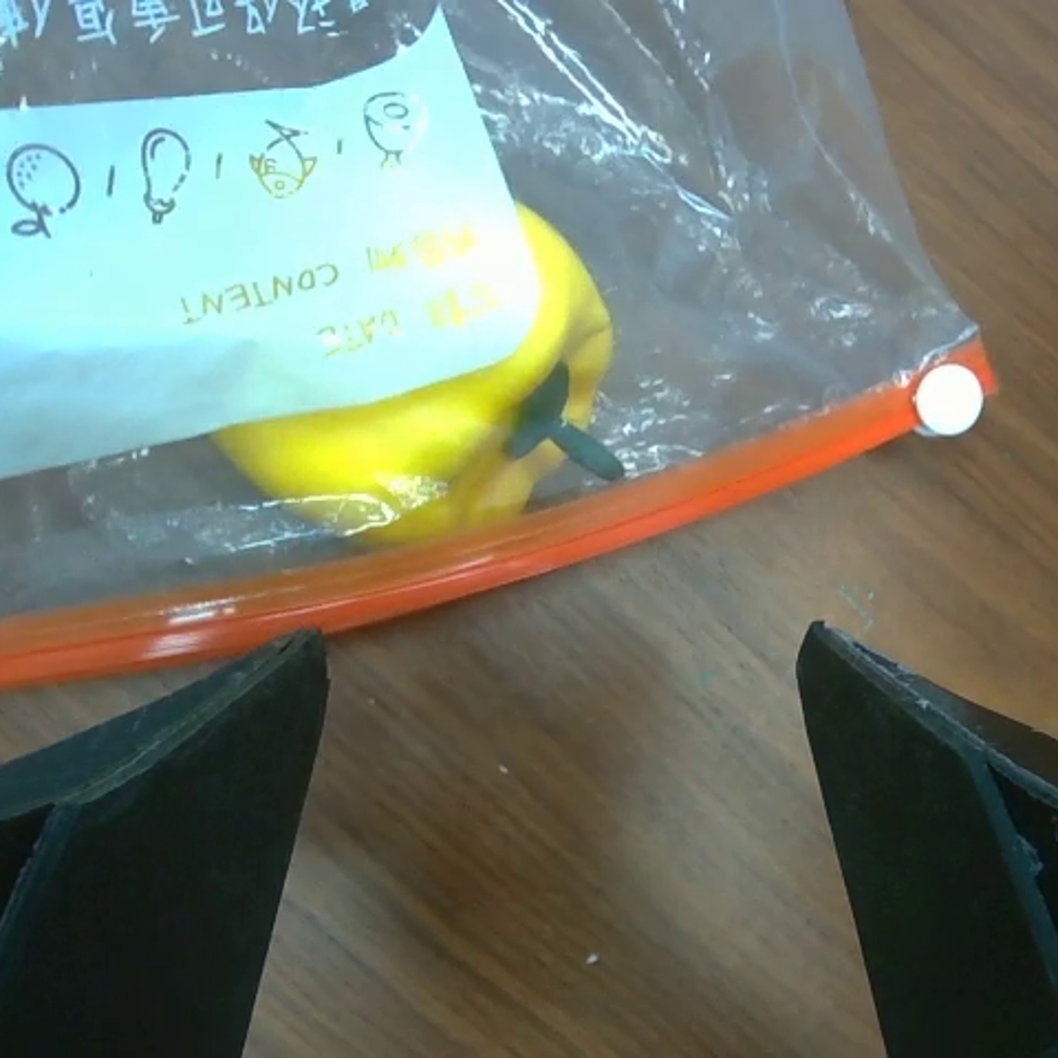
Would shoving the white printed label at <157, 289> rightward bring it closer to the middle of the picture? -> Yes.
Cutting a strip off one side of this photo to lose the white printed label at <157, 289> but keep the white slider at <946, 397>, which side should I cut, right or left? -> Left.
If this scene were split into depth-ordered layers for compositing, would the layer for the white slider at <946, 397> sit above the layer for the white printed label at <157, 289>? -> No.
